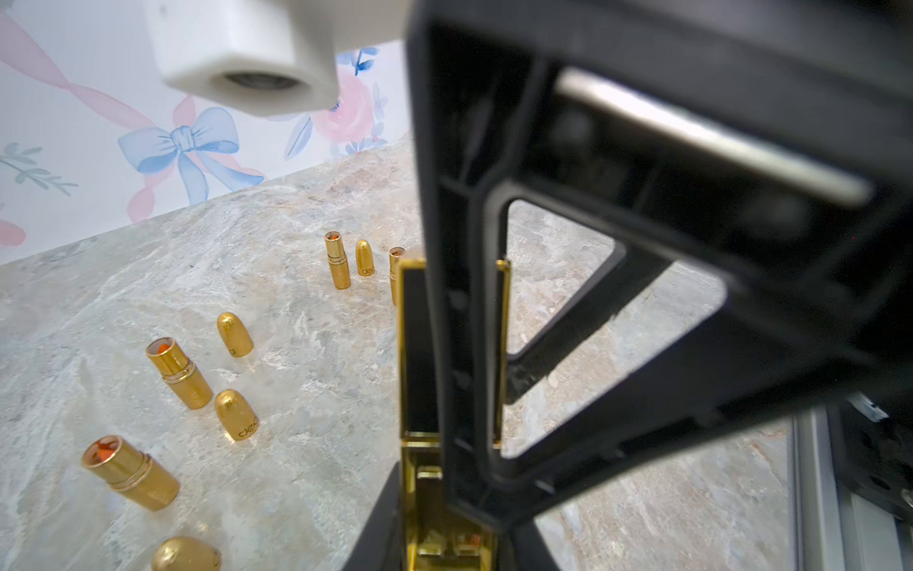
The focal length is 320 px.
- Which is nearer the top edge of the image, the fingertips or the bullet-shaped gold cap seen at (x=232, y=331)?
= the bullet-shaped gold cap seen at (x=232, y=331)
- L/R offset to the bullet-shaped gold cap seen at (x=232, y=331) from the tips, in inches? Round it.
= left: 7
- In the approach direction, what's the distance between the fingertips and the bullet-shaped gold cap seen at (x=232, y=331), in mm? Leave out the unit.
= 166
